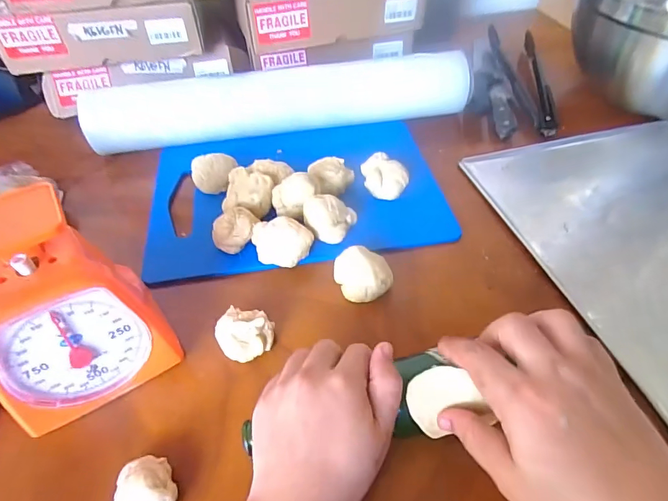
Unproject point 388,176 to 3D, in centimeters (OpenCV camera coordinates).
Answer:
(6.1, -8.4, 48.2)

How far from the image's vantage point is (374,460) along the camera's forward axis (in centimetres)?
26.0

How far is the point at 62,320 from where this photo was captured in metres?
0.300

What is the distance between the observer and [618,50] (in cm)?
56.3

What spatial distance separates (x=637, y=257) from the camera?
17.33 inches

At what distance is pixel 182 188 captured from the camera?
1.707 feet

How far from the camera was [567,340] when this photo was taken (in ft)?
0.805

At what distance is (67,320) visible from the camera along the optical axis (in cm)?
30.3

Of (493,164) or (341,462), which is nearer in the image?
(341,462)

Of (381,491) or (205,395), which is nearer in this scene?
(381,491)

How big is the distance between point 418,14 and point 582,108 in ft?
0.972

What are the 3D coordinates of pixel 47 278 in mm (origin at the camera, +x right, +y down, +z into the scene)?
(-203, 20, 301)

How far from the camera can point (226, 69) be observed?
0.653m

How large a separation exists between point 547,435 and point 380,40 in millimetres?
634

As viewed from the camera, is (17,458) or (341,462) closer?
(341,462)

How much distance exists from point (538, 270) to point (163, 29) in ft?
1.862

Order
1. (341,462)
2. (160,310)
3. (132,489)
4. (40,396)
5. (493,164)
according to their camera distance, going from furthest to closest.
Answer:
(493,164), (160,310), (40,396), (132,489), (341,462)

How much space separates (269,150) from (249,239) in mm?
179

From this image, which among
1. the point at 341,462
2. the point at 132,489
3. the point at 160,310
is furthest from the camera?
the point at 160,310

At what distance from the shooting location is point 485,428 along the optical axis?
25.2 centimetres

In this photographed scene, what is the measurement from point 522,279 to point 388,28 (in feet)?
1.447

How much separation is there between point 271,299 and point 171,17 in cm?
43.0

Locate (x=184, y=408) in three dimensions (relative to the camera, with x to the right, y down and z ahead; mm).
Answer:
(-120, 127, 344)
